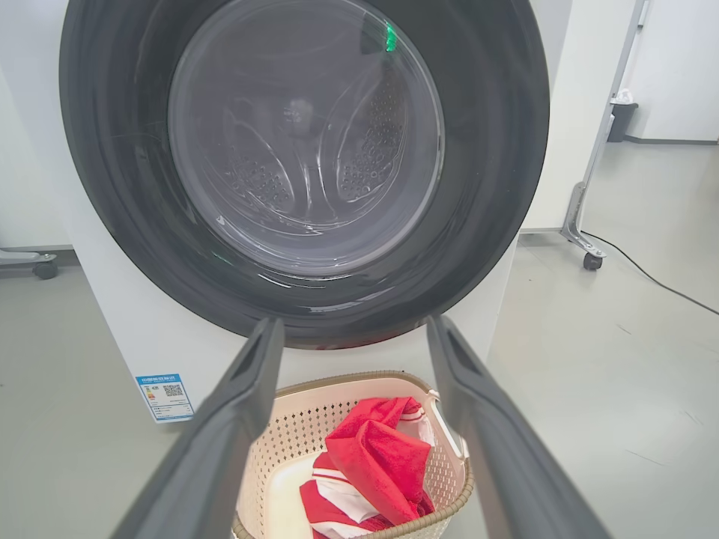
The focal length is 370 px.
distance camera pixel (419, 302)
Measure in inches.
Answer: 18.6 inches
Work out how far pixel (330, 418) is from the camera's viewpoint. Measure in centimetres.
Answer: 55.0 centimetres
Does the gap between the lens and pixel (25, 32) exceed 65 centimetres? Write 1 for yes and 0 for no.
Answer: 0
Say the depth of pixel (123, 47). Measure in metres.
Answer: 0.344 metres
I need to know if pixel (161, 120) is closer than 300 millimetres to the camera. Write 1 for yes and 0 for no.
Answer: 0
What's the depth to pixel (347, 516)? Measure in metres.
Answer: 0.453 metres
